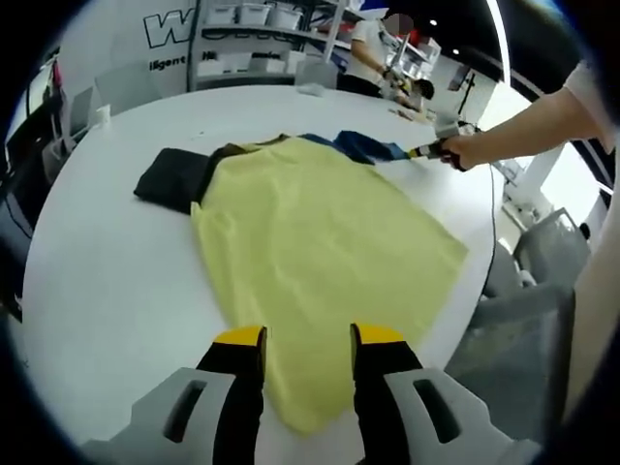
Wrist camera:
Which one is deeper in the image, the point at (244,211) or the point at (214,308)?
The point at (244,211)
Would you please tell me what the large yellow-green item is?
It is a piece of cloth.
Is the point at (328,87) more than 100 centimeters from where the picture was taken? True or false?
True
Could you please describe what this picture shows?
A two-fingered gripper is held over a white table with a yellow-green cloth and some darker fabrics on it, while a person's arm reaches in from the right and other people work in the background.
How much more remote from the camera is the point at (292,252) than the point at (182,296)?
5.9 centimeters
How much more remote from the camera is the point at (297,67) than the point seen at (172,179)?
143.6 centimeters
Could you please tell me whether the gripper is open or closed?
The gripper is open.
